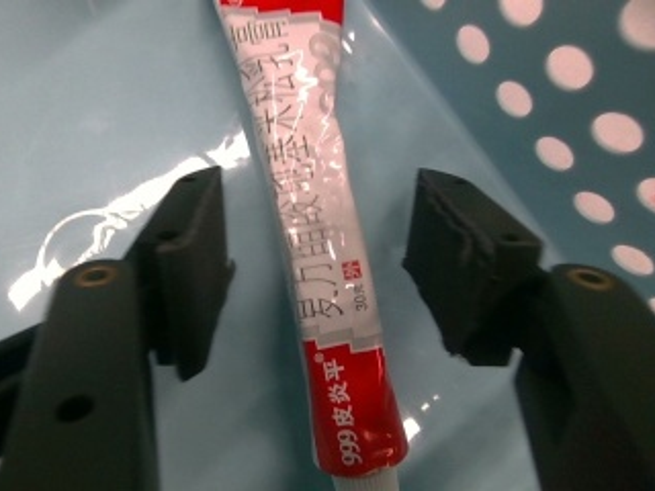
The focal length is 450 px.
Which is at a greater distance from the camera, the surface at (533, 203) or the surface at (439, 295)? Return JSON. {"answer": "surface at (533, 203)"}
How far is the surface at (533, 203) located from the surface at (48, 179) in cm? Return JSON. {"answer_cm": 12.0}
depth from camera for the surface at (576, 27)
(Unit: cm) Return JSON. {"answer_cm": 7.8}
Distance of the surface at (533, 332) from the lens in cm? Return JSON. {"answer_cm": 7.7}
Find the depth of the surface at (48, 179). (Unit: cm) Return JSON. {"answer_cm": 10.0}
